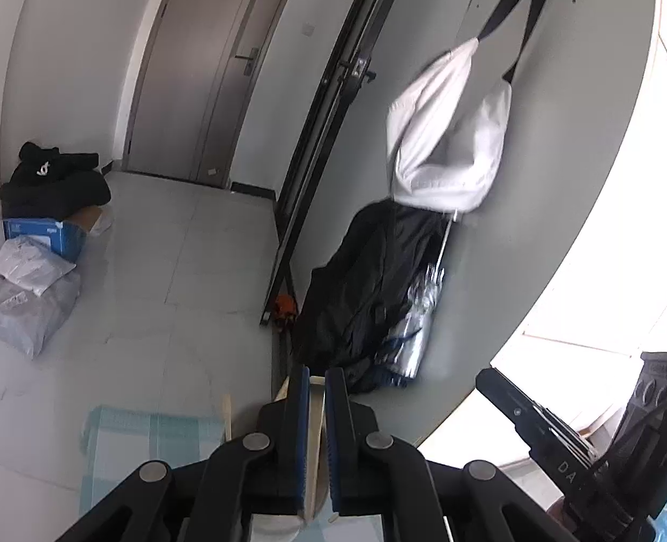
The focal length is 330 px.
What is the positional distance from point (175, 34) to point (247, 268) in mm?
1770

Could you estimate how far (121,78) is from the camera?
1613 millimetres

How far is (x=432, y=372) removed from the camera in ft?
1.832

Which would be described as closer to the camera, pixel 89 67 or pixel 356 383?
pixel 356 383

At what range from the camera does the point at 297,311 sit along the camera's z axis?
1.315m

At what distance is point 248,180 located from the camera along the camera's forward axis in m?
2.416

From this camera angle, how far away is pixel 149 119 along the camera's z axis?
195.3 cm

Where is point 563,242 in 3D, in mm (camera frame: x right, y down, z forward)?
(307, -45, 362)

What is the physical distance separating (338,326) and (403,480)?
540 millimetres

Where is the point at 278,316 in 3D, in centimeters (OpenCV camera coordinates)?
(-21.0, 17.2, 125.1)

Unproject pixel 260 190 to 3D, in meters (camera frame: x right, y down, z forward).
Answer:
(-0.550, -0.624, 2.457)

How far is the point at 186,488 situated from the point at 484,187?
0.519 m

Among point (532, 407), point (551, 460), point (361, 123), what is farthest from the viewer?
point (361, 123)

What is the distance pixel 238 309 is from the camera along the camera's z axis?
1308 mm

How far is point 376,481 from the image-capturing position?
0.066 m

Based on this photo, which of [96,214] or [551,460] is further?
[96,214]

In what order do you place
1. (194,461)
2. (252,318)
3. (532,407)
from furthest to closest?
(252,318), (194,461), (532,407)

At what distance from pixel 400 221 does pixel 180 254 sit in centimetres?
124.9

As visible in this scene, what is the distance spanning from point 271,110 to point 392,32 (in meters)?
1.432

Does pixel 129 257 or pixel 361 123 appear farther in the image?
pixel 129 257

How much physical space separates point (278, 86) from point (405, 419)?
7.315 ft

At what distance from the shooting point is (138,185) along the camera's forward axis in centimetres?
195.5

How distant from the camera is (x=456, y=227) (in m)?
0.572
